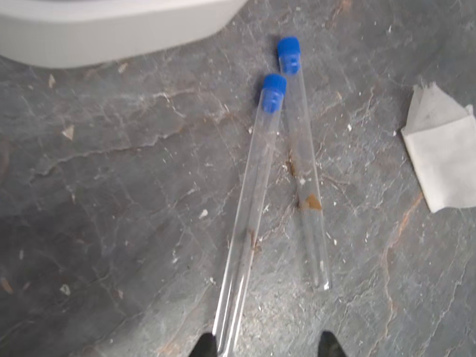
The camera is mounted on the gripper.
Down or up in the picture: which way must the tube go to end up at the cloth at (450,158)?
Up.
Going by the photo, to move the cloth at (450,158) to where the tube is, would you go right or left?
Left.
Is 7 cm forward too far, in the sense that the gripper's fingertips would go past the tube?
No.
